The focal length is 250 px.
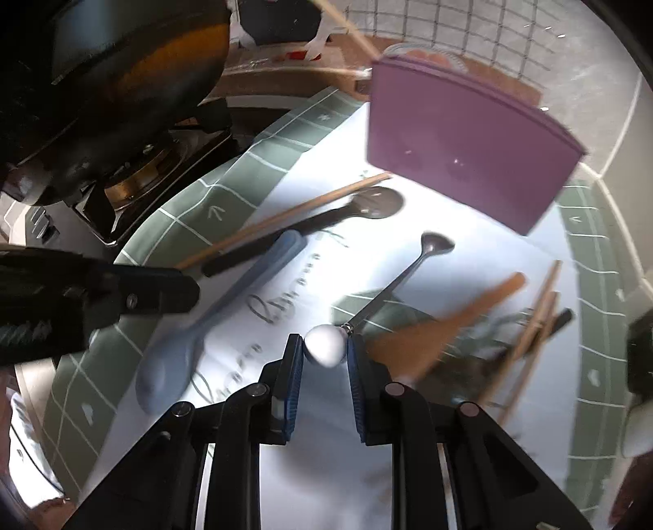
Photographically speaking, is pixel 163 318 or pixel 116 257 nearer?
pixel 163 318

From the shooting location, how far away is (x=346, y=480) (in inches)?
3.75

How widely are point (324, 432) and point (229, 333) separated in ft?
0.25

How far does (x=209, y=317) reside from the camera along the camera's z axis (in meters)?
0.14

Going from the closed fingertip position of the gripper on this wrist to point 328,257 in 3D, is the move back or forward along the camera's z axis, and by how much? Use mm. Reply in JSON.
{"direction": "forward", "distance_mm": 39}

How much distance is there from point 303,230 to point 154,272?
0.11 m

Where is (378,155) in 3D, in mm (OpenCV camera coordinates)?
(49, -111, 207)

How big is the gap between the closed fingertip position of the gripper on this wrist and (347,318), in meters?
0.02

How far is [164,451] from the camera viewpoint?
48mm

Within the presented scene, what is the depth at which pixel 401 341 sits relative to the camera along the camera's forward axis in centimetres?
13.4

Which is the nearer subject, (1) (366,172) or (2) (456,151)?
(2) (456,151)

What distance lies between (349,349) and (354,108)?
325mm

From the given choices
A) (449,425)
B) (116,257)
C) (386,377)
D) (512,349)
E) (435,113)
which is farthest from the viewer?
(116,257)

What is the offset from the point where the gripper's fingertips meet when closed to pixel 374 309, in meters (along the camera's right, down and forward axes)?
(0.028, -0.017, 0.019)

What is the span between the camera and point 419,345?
0.13 m

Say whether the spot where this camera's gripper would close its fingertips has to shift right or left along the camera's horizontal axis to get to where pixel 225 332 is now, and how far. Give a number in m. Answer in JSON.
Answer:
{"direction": "left", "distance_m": 0.060}

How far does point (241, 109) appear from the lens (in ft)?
1.04

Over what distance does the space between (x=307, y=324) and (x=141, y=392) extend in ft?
0.39

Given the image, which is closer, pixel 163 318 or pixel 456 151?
pixel 163 318

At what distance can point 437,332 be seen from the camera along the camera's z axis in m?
0.13

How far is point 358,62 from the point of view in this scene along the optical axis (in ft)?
0.87

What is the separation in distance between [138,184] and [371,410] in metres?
0.31

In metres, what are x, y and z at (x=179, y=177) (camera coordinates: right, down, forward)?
(-0.155, -0.105, 0.220)

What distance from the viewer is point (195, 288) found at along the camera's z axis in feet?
0.37

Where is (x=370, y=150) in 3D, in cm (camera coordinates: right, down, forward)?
(4.2, -11.6, 20.7)

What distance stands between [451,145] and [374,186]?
0.250ft

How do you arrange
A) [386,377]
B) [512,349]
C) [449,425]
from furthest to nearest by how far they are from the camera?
[512,349] → [386,377] → [449,425]
